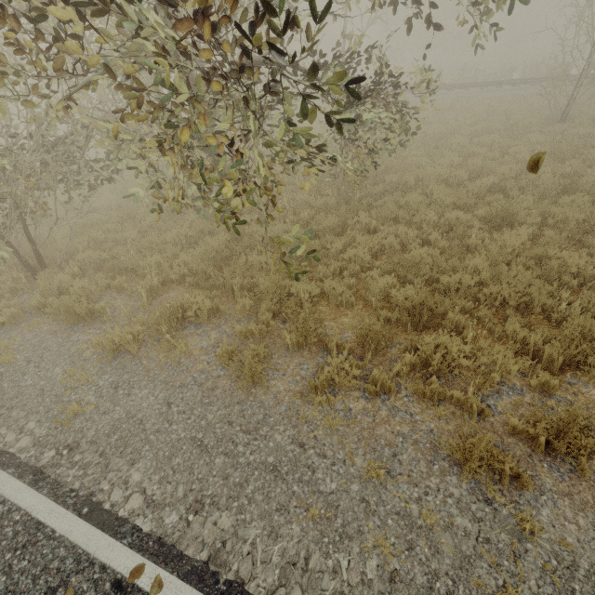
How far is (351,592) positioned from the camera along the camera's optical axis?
8.51 feet

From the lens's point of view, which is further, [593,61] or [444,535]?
[593,61]

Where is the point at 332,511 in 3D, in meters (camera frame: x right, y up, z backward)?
(0.35, -2.17, -3.02)

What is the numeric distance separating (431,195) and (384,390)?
6.73m

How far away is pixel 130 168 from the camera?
4809 mm

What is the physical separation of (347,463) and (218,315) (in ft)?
11.3

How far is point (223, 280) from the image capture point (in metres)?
6.26

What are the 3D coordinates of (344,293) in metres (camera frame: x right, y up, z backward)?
(0.87, 0.08, -5.53)

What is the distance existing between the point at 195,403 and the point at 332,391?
1939mm

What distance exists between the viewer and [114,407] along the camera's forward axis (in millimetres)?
4285

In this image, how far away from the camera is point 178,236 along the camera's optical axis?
27.1 ft

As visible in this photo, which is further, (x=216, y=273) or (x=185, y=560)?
(x=216, y=273)

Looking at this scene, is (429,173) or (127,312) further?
(429,173)

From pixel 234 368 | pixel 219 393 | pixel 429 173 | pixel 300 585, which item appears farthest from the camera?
pixel 429 173

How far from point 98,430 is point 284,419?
2547 millimetres

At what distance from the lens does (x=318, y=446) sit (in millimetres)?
3594

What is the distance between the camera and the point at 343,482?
3207 millimetres

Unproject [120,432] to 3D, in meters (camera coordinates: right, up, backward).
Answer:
(-2.37, -1.81, -3.98)

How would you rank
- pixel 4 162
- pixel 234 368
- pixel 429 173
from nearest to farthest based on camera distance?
pixel 234 368 < pixel 4 162 < pixel 429 173

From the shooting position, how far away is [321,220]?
7.51 metres

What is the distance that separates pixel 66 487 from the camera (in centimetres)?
345

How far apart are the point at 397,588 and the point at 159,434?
3.08m

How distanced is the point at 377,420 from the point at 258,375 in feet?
5.50
